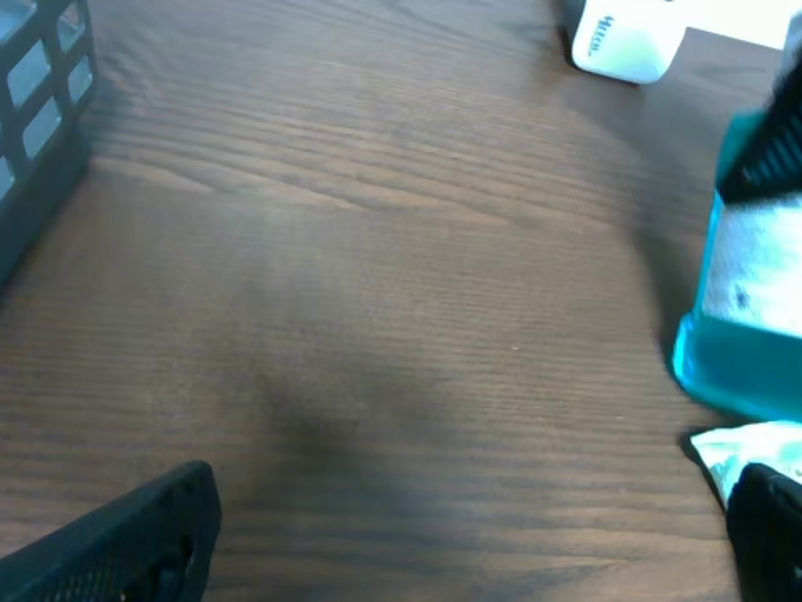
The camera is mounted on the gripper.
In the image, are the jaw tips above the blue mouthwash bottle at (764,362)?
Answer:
no
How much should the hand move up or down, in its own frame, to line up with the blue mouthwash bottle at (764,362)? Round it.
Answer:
0.05 metres down
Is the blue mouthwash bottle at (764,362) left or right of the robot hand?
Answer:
right
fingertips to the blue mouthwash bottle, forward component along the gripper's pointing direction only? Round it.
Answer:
about 0.13 metres
